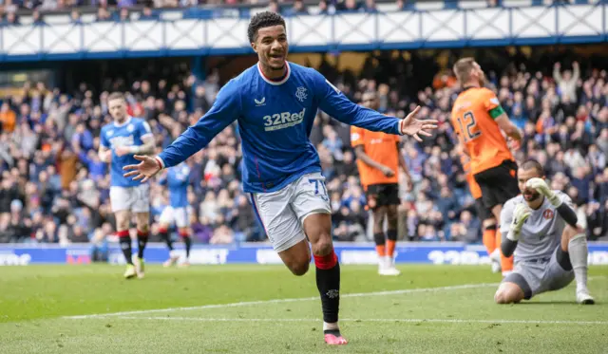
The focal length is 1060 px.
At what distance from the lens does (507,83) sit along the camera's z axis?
88.7ft

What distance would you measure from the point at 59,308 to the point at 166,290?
2449mm

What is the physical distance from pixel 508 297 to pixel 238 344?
3.76 metres

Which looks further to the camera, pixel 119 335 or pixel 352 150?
pixel 352 150

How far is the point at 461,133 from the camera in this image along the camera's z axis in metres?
14.0

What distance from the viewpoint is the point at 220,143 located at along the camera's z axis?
28.5 m

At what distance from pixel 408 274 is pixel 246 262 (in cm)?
834

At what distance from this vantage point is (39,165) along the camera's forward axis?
30453 millimetres

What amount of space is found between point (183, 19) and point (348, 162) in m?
9.99

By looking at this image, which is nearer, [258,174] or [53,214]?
[258,174]

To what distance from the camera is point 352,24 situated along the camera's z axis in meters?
31.5

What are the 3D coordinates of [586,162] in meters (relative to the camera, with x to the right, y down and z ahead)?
(6.36, -0.32, 23.88)

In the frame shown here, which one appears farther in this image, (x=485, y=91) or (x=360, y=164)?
(x=360, y=164)

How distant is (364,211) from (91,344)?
17283 millimetres

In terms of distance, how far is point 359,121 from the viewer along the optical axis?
8.15m

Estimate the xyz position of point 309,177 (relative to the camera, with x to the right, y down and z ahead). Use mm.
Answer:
(40, 0, 8164)

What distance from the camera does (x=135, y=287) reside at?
14.1m

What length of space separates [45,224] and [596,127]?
14.3 metres

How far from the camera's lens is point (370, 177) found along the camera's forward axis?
15.9 metres

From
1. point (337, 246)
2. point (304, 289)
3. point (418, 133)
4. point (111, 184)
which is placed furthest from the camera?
point (337, 246)

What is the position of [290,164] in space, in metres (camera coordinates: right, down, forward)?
(-0.11, -0.10, 8.20)

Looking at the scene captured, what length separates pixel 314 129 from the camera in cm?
2755

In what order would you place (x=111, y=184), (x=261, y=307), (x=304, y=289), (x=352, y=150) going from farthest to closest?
(x=352, y=150), (x=111, y=184), (x=304, y=289), (x=261, y=307)
